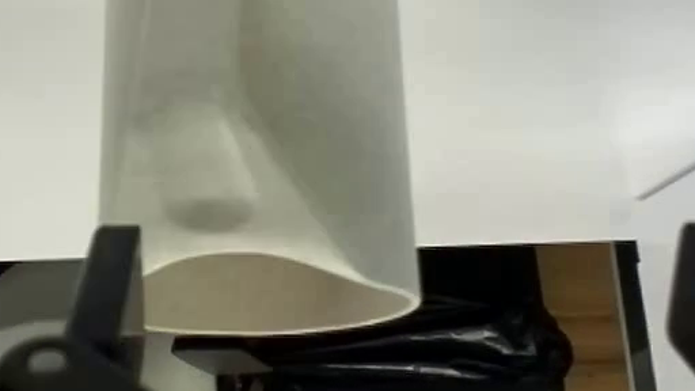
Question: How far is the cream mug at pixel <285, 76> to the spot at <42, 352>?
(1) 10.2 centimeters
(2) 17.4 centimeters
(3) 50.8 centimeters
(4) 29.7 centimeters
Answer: (1)

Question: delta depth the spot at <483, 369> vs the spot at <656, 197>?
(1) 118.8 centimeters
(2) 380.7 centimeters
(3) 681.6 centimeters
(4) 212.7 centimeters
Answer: (1)

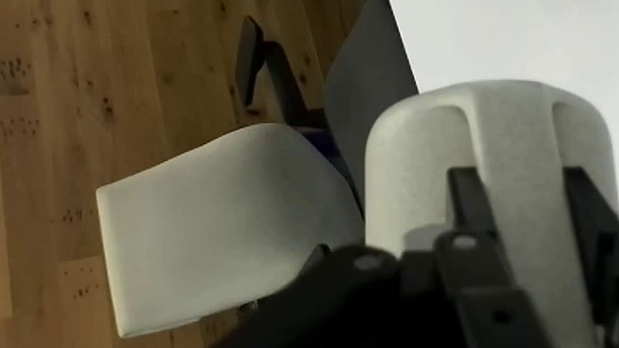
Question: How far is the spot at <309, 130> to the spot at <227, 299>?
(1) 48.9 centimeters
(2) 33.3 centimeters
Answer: (1)

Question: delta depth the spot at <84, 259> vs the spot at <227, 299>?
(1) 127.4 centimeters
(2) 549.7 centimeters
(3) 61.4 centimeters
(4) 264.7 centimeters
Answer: (3)

